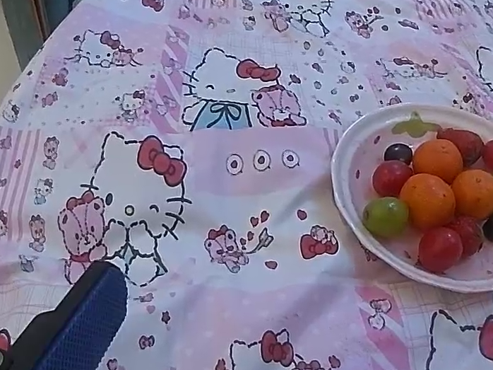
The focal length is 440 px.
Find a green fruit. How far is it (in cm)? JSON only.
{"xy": [385, 216], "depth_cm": 30.0}
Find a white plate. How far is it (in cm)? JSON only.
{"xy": [362, 146], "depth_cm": 37.1}
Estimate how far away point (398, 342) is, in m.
0.253
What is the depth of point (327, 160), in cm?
35.3
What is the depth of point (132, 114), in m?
0.344
